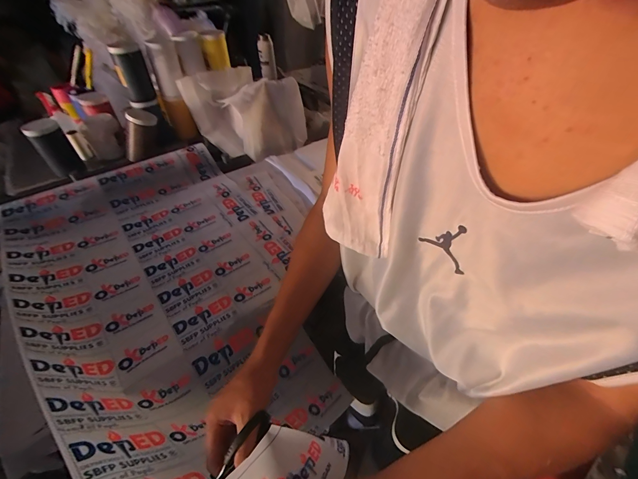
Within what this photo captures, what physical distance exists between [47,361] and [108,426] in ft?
0.570

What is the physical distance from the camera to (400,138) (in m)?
0.242

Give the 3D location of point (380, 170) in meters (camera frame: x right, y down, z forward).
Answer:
(0.056, -0.063, 0.268)

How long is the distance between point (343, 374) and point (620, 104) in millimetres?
817

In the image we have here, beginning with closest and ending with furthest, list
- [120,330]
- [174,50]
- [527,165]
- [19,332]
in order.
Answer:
[527,165]
[19,332]
[120,330]
[174,50]

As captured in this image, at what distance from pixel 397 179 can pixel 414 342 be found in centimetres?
22.8

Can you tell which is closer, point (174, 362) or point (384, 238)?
point (384, 238)

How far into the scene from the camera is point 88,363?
0.538 m

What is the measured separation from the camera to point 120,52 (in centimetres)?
98.4

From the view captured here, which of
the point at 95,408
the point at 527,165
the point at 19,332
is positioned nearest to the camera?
the point at 527,165

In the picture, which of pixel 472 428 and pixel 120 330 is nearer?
pixel 472 428

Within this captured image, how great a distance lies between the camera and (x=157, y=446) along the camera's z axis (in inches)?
16.69

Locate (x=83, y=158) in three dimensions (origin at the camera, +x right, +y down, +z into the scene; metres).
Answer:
(-0.889, -0.306, 1.115)

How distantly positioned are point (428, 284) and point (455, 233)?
0.322 feet

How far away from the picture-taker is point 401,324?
388mm

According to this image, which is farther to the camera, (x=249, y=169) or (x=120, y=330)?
(x=249, y=169)

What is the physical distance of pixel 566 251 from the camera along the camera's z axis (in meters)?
0.194

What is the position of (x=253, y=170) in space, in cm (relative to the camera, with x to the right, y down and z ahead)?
(-23.9, -25.3, 108.4)

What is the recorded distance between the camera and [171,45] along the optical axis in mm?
1063

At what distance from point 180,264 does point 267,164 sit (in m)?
0.534

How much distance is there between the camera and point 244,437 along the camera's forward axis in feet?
1.084

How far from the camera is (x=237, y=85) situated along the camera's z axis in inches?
46.77

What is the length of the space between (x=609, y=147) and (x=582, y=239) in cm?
5.7
